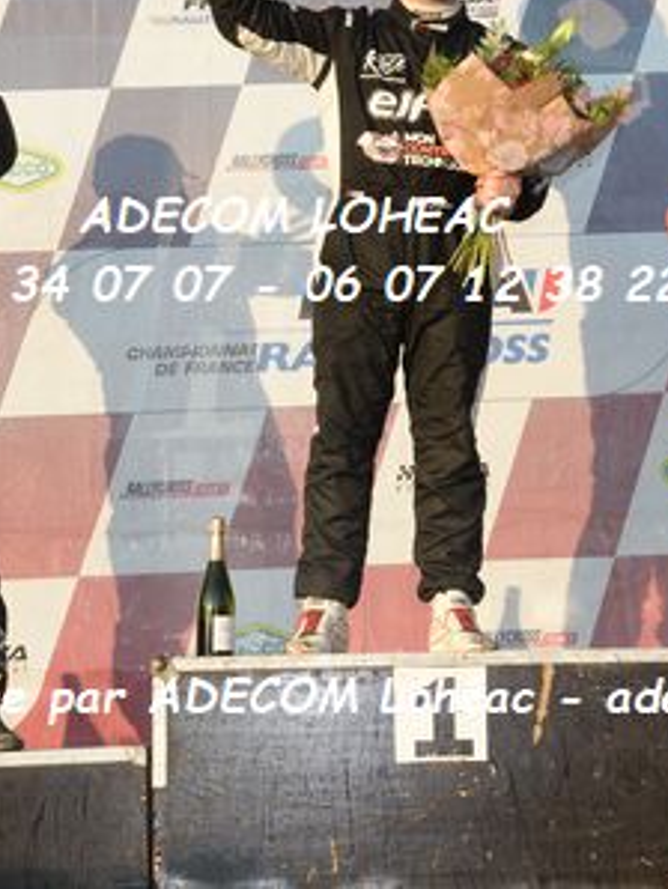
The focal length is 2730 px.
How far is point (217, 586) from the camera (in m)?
5.976
